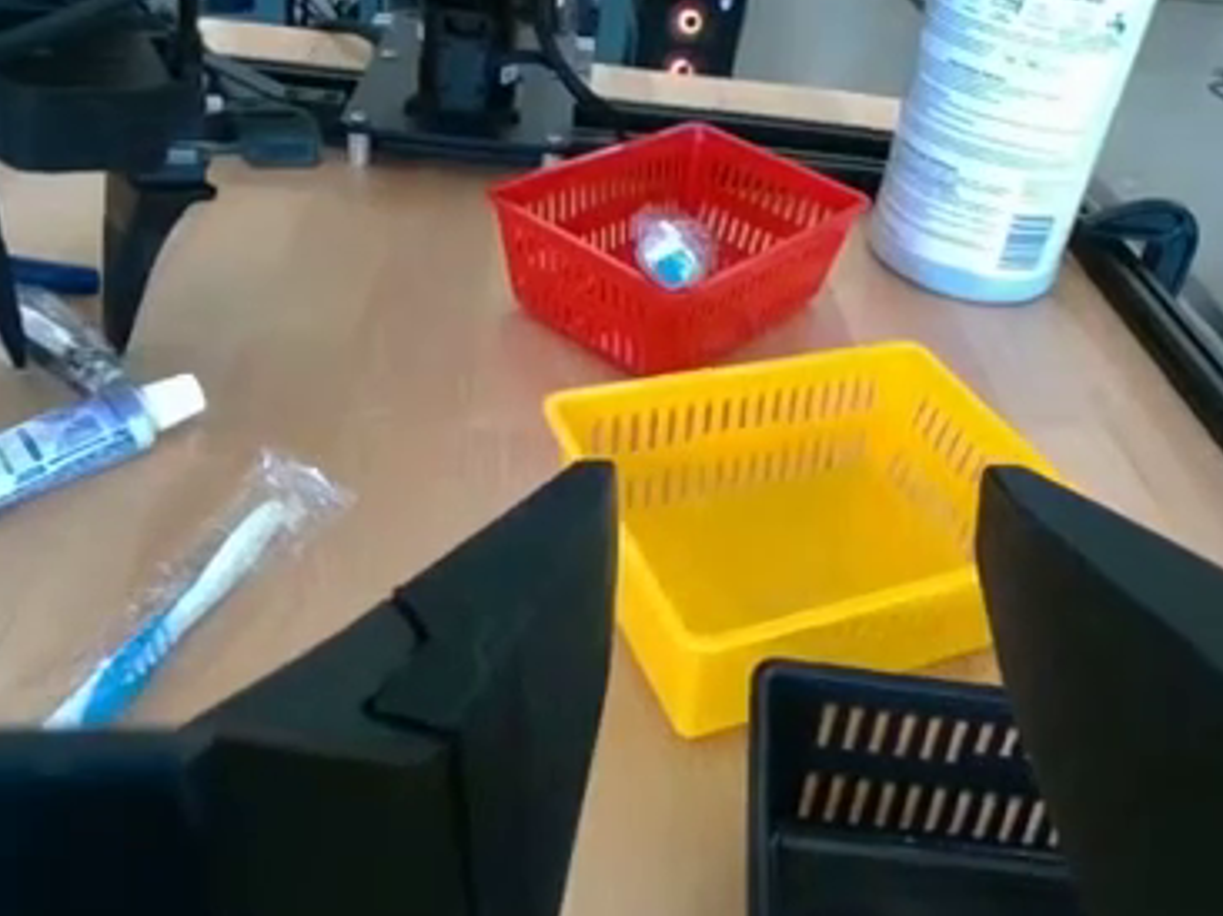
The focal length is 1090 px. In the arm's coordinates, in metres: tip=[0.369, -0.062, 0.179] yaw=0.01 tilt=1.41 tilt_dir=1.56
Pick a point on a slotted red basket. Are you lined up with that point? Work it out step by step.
Slotted red basket: at (583, 202)
Going straight down, the gripper lands: below the picture
Error right in the picture ≈ -0.050 m
Error up in the picture ≈ 0.401 m
Picture right, in the arm's axes = (cos(yaw), sin(yaw)) = (cos(0.01), sin(0.01)) = (1.000, 0.010)
Picture up, in the arm's axes = (-sin(yaw), cos(yaw)) = (-0.010, 1.000)
Move = error right · picture right + error up · picture up = -0.050 · (1.000, 0.010) + 0.401 · (-0.010, 1.000) = (-0.054, 0.401) m
Target = tip + move = (0.369, -0.062) + (-0.054, 0.401) = (0.315, 0.339) m
Distance to move = √((-0.054)² + 0.401²) = 0.405 m
Lined up (within 0.02 m)? 0.405 ≥ 0.02, so no
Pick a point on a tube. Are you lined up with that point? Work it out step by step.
Tube: at (98, 432)
Going straight down, the gripper lands: below the picture
Error right in the picture ≈ -0.194 m
Error up in the picture ≈ 0.212 m
Picture right, in the arm's axes = (cos(yaw), sin(yaw)) = (cos(0.01), sin(0.01)) = (1.000, 0.010)
Picture up, in the arm's axes = (-sin(yaw), cos(yaw)) = (-0.010, 1.000)
Move = error right · picture right + error up · picture up = -0.194 · (1.000, 0.010) + 0.212 · (-0.010, 1.000) = (-0.196, 0.210) m
Target = tip + move = (0.369, -0.062) + (-0.196, 0.210) = (0.173, 0.148) m
Distance to move = √((-0.196)² + 0.210²) = 0.287 m
Lined up (within 0.02 m)? 0.287 ≥ 0.02, so no
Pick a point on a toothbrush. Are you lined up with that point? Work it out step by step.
Toothbrush: at (128, 666)
Going straight down, the gripper lands: below the picture
Error right in the picture ≈ -0.149 m
Error up in the picture ≈ 0.130 m
Picture right, in the arm's axes = (cos(yaw), sin(yaw)) = (cos(0.01), sin(0.01)) = (1.000, 0.010)
Picture up, in the arm's axes = (-sin(yaw), cos(yaw)) = (-0.010, 1.000)
Move = error right · picture right + error up · picture up = -0.149 · (1.000, 0.010) + 0.130 · (-0.010, 1.000) = (-0.150, 0.129) m
Target = tip + move = (0.369, -0.062) + (-0.150, 0.129) = (0.219, 0.067) m
Distance to move = √((-0.150)² + 0.129²) = 0.198 m
Lined up (within 0.02 m)? 0.198 ≥ 0.02, so no
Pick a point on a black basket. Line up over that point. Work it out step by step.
Black basket: at (900, 830)
Going straight down, the gripper lands: below the picture
Error right in the picture ≈ 0.070 m
Error up in the picture ≈ 0.101 m
Picture right, in the arm's axes = (cos(yaw), sin(yaw)) = (cos(0.01), sin(0.01)) = (1.000, 0.010)
Picture up, in the arm's axes = (-sin(yaw), cos(yaw)) = (-0.010, 1.000)
Move = error right · picture right + error up · picture up = 0.070 · (1.000, 0.010) + 0.101 · (-0.010, 1.000) = (0.069, 0.102) m
Target = tip + move = (0.369, -0.062) + (0.069, 0.102) = (0.438, 0.040) m
Distance to move = √(0.069² + 0.102²) = 0.123 m
Lined up already (within 0.02 m)? 0.123 ≥ 0.02, so no
